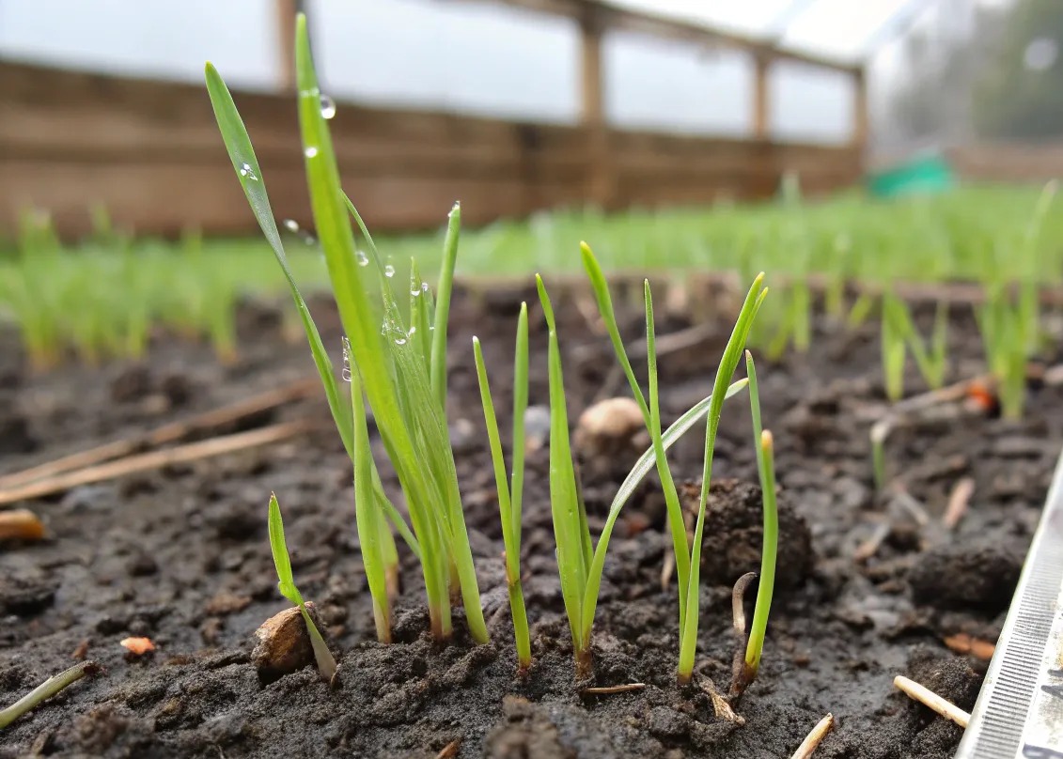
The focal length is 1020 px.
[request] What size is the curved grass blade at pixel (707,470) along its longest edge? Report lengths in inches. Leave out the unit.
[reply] 1.8
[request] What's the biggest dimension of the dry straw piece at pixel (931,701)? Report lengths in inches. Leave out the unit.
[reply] 0.4
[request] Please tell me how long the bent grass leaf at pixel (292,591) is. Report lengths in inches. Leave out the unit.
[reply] 0.9
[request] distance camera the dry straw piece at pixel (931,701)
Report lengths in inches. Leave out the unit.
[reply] 5.0
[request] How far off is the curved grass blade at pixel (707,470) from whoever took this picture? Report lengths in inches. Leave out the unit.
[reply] 4.5
